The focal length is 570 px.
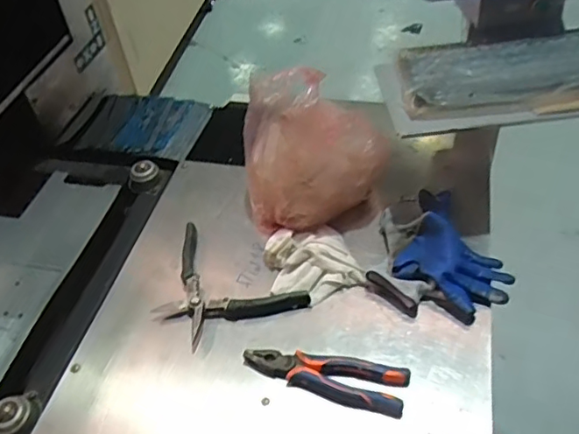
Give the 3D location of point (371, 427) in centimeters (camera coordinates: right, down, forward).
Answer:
(9.4, 24.1, 65.0)

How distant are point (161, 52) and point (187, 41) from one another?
0.28 metres

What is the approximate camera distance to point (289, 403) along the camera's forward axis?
2.190 feet

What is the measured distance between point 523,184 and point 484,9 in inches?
41.99

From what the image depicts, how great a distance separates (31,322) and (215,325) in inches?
9.68

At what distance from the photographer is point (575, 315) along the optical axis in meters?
1.86

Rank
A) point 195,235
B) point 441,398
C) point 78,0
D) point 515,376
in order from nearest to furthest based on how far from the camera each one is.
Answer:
point 441,398
point 195,235
point 78,0
point 515,376

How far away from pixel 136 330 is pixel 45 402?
0.433 ft

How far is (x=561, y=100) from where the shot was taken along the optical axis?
2.357 feet

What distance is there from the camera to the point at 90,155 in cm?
97.0

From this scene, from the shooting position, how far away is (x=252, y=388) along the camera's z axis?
2.232 feet

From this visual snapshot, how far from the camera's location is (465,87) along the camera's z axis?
2.455ft

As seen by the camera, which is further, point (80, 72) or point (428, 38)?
point (428, 38)

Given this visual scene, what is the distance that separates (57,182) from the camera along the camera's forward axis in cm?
93.7

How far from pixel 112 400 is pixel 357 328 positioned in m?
0.31

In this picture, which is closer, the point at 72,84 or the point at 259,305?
the point at 259,305

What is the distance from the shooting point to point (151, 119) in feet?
3.40

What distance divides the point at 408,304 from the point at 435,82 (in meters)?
0.30

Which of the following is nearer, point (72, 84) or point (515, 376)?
point (72, 84)

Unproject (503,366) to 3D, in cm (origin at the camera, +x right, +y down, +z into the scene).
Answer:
(56.8, 39.7, 150.1)

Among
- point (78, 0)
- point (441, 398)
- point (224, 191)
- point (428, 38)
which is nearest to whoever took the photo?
point (441, 398)

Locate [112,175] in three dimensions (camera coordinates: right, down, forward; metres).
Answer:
(-0.304, -0.071, 0.985)

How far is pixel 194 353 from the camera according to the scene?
27.86 inches
